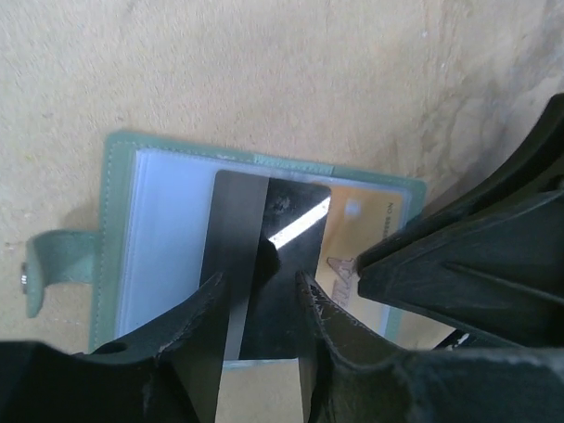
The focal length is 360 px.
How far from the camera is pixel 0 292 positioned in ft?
0.440

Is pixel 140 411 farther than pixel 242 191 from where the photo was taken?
No

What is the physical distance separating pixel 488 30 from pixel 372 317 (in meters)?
0.174

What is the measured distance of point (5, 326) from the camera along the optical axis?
137 mm

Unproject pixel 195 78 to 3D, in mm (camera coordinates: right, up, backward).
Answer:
(-35, 54, -148)

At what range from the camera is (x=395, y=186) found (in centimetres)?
19.5

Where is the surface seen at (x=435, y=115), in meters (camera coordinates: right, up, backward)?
(0.084, 0.053, -0.197)

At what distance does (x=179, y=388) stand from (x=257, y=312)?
10.7 cm

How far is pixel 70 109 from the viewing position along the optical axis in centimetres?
13.3

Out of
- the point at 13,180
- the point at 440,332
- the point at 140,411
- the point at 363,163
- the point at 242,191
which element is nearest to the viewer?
the point at 140,411

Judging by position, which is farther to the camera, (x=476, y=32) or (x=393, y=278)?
(x=476, y=32)

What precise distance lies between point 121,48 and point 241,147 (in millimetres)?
59

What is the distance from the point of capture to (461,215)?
15.9 centimetres

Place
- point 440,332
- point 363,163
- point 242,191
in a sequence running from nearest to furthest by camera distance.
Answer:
point 242,191, point 363,163, point 440,332

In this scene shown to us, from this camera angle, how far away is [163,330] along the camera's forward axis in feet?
0.272

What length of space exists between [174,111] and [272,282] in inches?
3.48

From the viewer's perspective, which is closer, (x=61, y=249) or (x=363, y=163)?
(x=61, y=249)

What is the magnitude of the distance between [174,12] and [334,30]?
0.234ft

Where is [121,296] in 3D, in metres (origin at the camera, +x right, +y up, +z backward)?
(-0.068, -0.036, -0.151)

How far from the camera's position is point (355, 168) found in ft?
0.604

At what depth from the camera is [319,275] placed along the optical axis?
0.185 m

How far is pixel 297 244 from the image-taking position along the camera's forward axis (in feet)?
0.580
